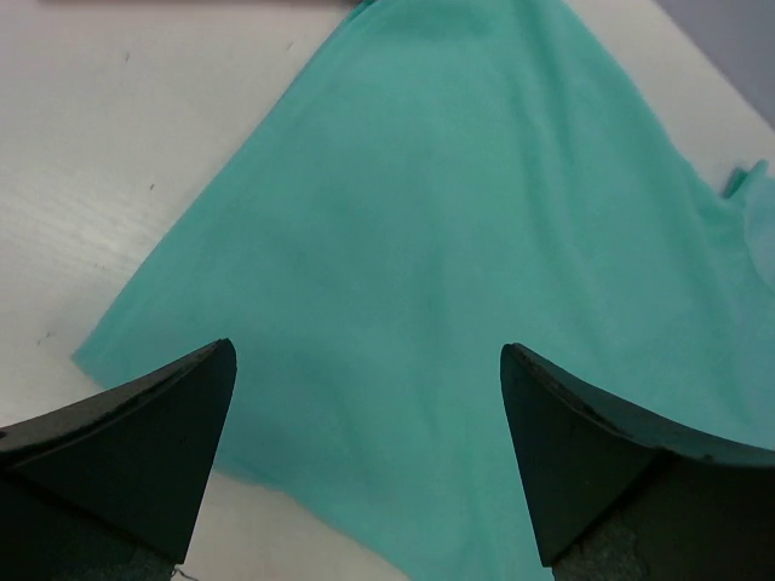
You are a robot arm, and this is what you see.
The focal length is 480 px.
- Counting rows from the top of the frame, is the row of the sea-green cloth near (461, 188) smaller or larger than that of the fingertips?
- The row number is smaller for the sea-green cloth near (461, 188).
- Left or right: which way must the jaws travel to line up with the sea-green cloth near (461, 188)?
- Right, that's it.
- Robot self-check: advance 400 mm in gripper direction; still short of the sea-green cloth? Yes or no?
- No.
